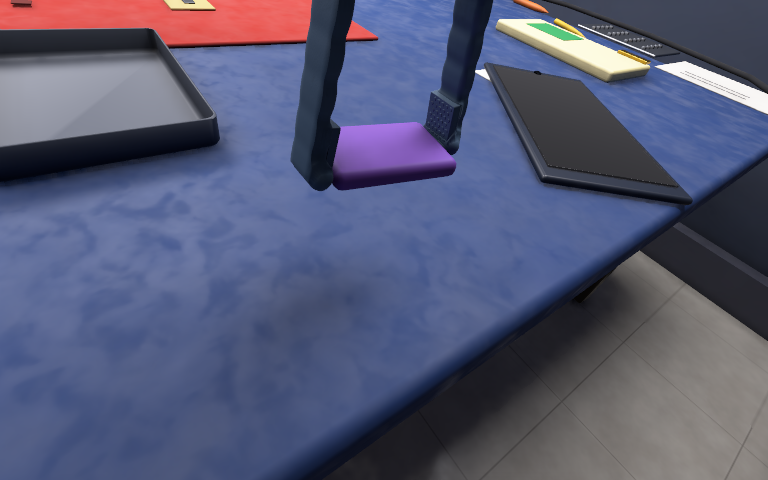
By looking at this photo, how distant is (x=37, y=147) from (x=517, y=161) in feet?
1.72

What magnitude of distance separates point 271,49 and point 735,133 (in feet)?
3.06

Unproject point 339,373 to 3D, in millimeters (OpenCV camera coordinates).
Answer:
(-31, 92, 253)

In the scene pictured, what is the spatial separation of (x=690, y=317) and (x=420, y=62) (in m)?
1.52

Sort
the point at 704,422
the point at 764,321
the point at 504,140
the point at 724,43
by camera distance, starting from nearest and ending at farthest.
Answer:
the point at 504,140
the point at 704,422
the point at 724,43
the point at 764,321

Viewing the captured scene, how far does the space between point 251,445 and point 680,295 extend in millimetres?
1889

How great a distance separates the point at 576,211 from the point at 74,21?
0.79m

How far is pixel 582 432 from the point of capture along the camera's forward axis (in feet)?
3.47

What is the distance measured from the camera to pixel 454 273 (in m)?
0.34

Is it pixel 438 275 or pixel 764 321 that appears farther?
pixel 764 321

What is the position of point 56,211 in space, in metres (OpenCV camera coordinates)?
(-0.278, -0.024, 0.311)

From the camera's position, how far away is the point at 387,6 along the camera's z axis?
1.00 meters

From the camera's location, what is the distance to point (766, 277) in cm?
143.9

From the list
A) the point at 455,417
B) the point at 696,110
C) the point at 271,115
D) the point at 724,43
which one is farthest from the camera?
the point at 724,43

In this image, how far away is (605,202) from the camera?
47.3 centimetres

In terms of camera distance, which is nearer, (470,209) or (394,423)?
(394,423)

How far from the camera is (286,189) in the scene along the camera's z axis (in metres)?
0.38

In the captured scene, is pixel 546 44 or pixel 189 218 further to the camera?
pixel 546 44

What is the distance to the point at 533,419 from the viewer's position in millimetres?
1061

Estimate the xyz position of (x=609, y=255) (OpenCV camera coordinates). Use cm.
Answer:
(24.7, 1.7, 40.1)

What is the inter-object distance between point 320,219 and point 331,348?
0.454 feet

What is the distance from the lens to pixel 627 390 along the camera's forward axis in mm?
1182

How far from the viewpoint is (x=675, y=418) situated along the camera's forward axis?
1.14 meters
